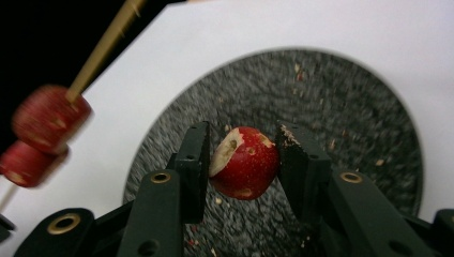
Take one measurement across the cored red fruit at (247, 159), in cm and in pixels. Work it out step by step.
True size: about 2.8 cm
Opposite edges: (223, 193), (265, 137)
Apparent size = sqrt((265 - 223)^2 + (193 - 137)^2) = 70 px
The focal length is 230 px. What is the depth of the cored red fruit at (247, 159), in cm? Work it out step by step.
Distance from the camera = focal length * true size / apparent size = 230 * 2.8 / 70 = 9.2 cm
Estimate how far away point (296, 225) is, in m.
0.130
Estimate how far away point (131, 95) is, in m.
0.352
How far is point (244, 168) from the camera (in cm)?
8.7
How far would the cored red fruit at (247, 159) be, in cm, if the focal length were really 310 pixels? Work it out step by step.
Distance from the camera = focal length * true size / apparent size = 310 * 2.8 / 70 = 12.4 cm
